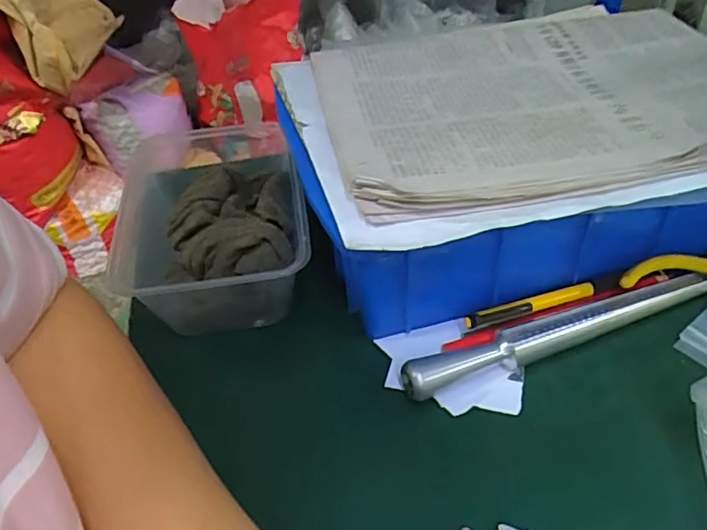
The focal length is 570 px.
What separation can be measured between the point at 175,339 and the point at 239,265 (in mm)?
74

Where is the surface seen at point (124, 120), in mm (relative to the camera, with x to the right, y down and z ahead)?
(-683, -430, 1726)

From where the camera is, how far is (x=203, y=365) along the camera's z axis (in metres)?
0.352

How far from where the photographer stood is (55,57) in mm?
1526

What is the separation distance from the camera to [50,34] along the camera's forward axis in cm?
150.4

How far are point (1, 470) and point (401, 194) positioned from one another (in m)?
0.193

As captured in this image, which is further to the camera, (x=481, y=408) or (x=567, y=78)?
(x=567, y=78)

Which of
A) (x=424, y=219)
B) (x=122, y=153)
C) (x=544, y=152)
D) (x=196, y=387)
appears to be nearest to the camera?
(x=424, y=219)

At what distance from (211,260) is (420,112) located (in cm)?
15.4

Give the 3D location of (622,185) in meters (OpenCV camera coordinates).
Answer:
(0.138, -0.041, 0.292)

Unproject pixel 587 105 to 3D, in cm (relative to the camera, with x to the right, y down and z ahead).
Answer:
(14.2, -9.6, 34.5)

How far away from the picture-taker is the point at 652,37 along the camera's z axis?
397 millimetres

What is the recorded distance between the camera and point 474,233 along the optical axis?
0.893 ft

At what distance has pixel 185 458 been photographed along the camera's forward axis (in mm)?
236

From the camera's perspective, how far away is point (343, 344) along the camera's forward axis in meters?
0.352

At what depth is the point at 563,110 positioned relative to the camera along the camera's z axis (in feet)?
1.133

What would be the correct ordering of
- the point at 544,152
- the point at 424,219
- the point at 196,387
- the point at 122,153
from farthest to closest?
the point at 122,153 → the point at 196,387 → the point at 544,152 → the point at 424,219

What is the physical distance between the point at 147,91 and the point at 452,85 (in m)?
1.713

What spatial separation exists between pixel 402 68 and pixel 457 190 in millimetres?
152

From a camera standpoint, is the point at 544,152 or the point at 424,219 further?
the point at 544,152

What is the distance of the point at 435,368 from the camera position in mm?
310

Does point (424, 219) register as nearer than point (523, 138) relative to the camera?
Yes

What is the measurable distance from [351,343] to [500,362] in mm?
90
